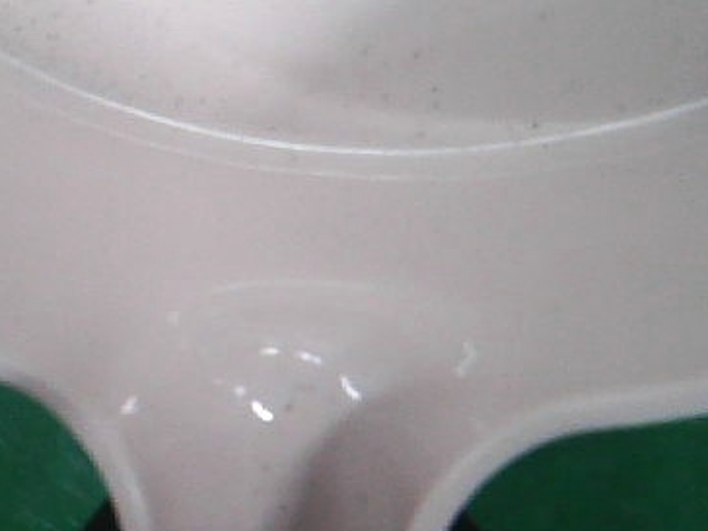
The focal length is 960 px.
whats closer to the camera the spot at pixel (x=370, y=240) or the spot at pixel (x=388, y=152)
(A) the spot at pixel (x=370, y=240) (B) the spot at pixel (x=388, y=152)
-> A
Of the spot at pixel (x=393, y=360) and the spot at pixel (x=566, y=170), which has the smaller depth?
(A) the spot at pixel (x=393, y=360) (B) the spot at pixel (x=566, y=170)
-> A
Say how far the spot at pixel (x=388, y=152) is from the spot at pixel (x=259, y=306).
(A) 4.2 centimeters (B) 2.0 centimeters
-> A
Could you estimate how far the spot at pixel (x=374, y=364) is from the camera?
(A) 20.2 centimeters (B) 10.9 centimeters (C) 37.4 centimeters (D) 69.3 centimeters
-> B
Tell me the distance from the viewpoint to the spot at pixel (x=4, y=222).
(A) 5.8 centimeters (B) 11.4 centimeters
-> B
Camera distance of the spot at pixel (x=259, y=306)?
(A) 7.0 centimeters (B) 11.7 centimeters
-> B
